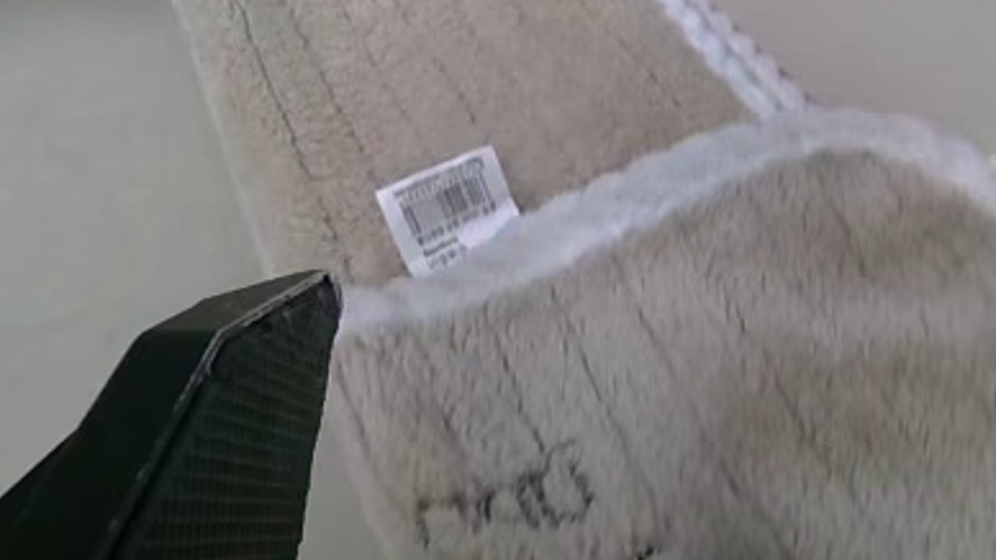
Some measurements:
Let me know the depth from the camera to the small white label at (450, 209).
I'd estimate 7.6 inches.
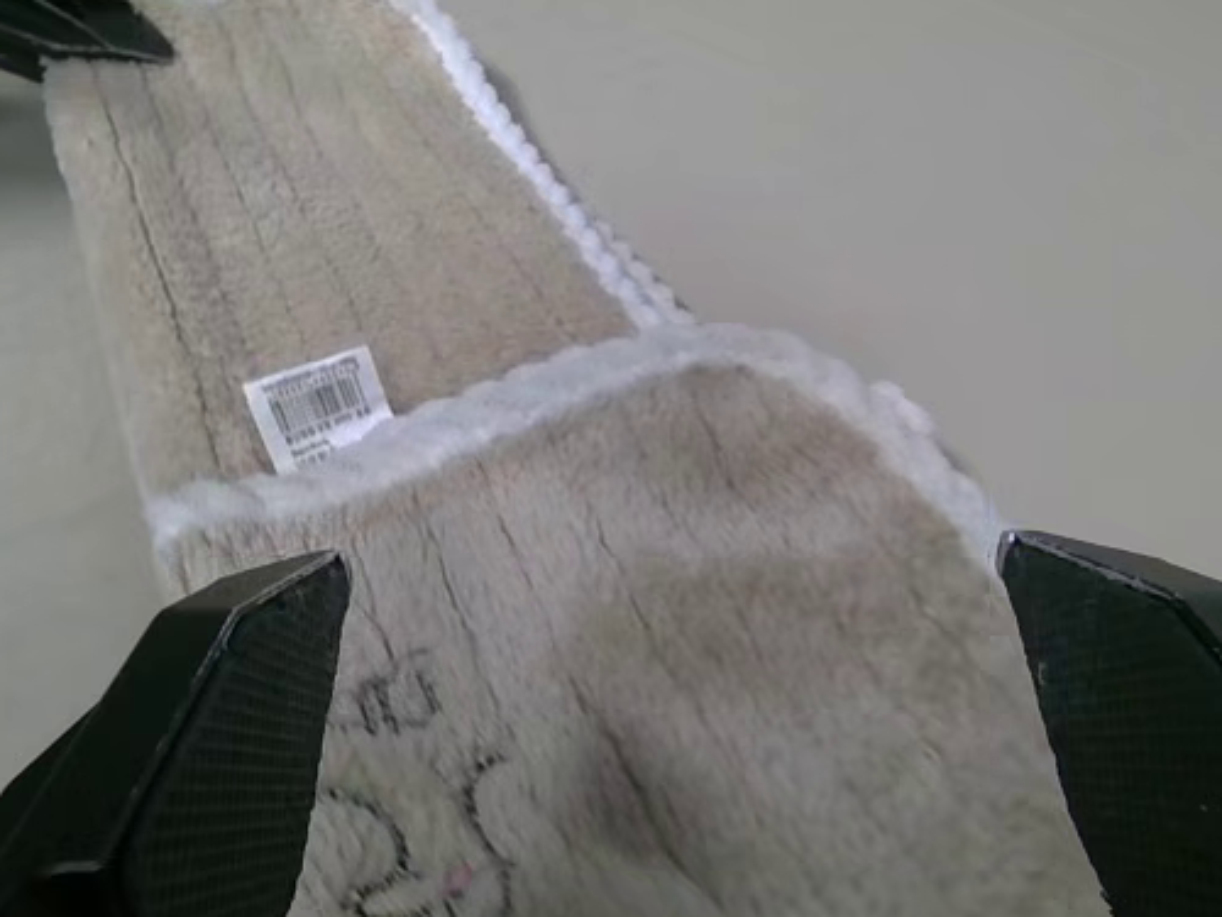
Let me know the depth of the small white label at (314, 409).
I'd estimate 6.9 inches.
